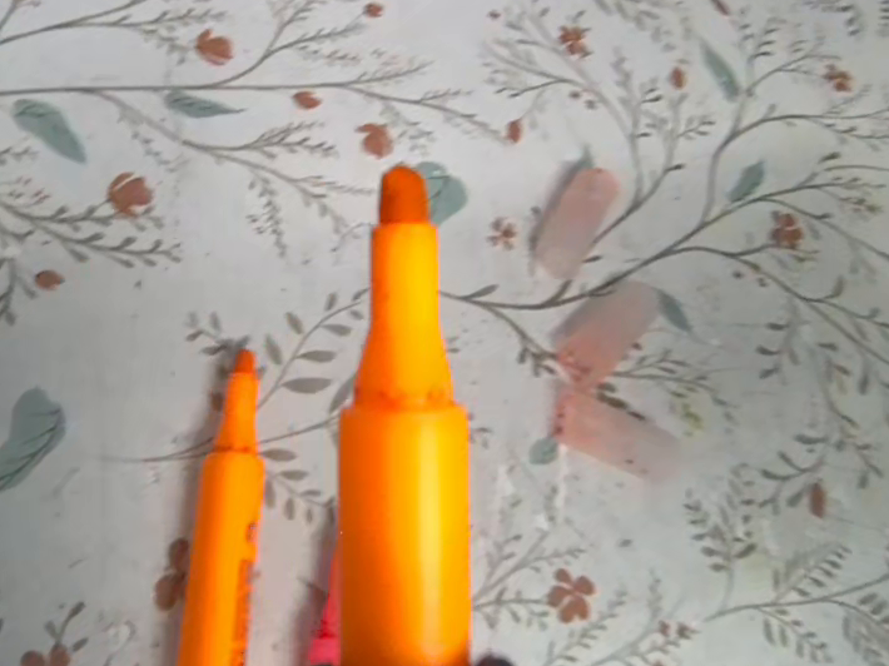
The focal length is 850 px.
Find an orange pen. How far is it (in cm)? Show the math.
Location: (405, 425)
Edge pixels: (340, 574), (470, 573)
Size in the image = sqrt((470 - 340)**2 + (574 - 573)**2) = 130 px
Physical size ~ 1.4 cm
Distance = focal length * physical size / size in the image = 850 * 1.4 / 130 = 9.2 cm
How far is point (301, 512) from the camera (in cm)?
21.5
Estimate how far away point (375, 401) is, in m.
0.094
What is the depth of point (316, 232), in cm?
24.5
